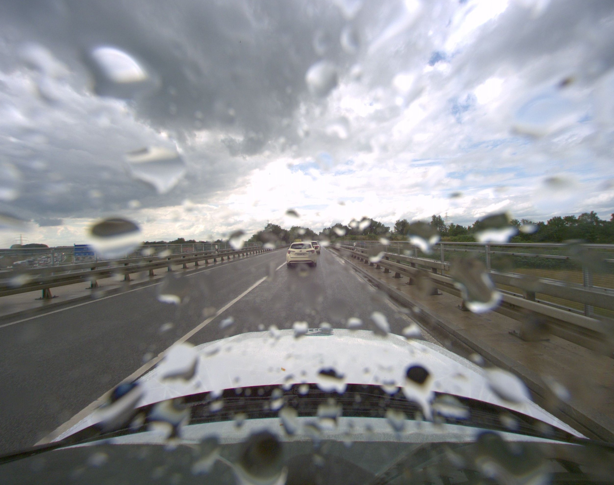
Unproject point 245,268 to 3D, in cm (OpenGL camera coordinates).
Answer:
(-348, -145, -1370)

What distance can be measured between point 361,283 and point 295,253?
5692 millimetres

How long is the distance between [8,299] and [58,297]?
1166 mm

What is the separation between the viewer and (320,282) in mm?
8646

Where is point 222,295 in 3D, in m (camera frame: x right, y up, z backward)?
(-2.35, -1.46, -6.71)

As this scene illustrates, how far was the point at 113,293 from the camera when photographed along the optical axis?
24.2 ft

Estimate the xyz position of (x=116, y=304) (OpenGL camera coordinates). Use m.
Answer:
(-4.68, -1.52, -5.96)

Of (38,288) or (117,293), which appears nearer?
(38,288)

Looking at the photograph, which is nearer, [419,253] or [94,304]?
[94,304]

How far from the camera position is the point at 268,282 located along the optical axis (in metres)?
8.67

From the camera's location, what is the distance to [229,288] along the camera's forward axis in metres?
7.73

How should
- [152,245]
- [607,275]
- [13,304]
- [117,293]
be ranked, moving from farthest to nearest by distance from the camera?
[607,275] > [152,245] > [117,293] > [13,304]

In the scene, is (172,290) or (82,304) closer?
(82,304)

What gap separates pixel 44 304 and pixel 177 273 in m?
5.30

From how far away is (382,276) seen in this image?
29.5 feet

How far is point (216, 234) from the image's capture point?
55.2 ft

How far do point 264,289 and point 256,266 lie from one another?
693cm

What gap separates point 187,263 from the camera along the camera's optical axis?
505 inches

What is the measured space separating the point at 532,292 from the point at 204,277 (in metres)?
10.5

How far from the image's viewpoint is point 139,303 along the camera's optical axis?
616 cm

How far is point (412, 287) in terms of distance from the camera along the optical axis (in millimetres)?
6799

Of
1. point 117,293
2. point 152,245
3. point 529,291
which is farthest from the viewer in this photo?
point 152,245

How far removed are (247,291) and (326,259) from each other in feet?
39.8
